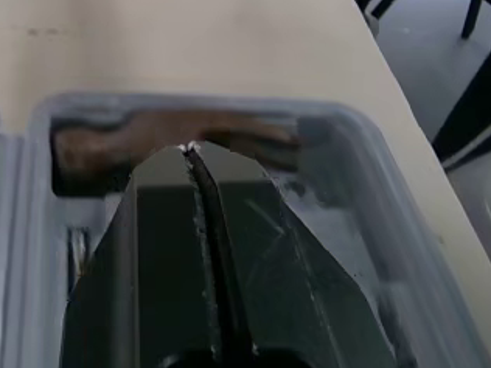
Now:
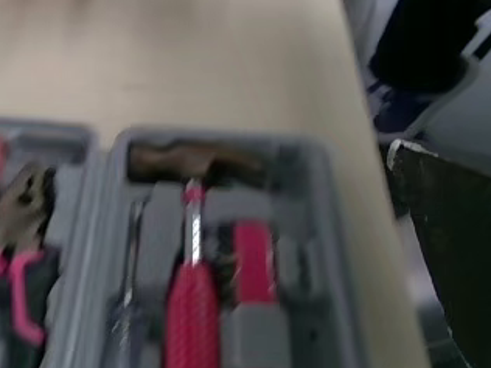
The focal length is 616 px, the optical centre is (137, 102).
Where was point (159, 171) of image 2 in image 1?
[111, 166]
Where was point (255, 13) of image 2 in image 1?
out of view
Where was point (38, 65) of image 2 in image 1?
out of view
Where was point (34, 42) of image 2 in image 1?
out of view
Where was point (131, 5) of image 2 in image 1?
out of view
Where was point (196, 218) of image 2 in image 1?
hidden
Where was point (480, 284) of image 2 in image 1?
on the gripper
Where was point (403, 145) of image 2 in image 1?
on the gripper
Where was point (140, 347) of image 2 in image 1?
out of view
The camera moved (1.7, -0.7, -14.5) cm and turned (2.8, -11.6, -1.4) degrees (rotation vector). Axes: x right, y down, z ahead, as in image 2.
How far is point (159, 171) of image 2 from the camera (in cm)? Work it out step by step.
In image 1: (111, 166)
Lens distortion: small
Corrected for the turn = (111, 166) rotated by (-2.8, 11.6, 1.4) degrees = (235, 199)
Disparity in x = 235 - 159 = 76 px
Pixels from centre = 235 - 137 = 98 px
Depth = (focal length × move right - pixels from centre × move ahead) / disparity = (616 × 1.7 - 98 × (-14.5)) / 76 = (1047.2 - (-1421)) / 76 = 2468.2 / 76 = 32.5 cm
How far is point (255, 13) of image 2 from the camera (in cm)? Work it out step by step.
In image 1: out of view, so can't triangulate
Estimated depth ≈ 47.2 cm
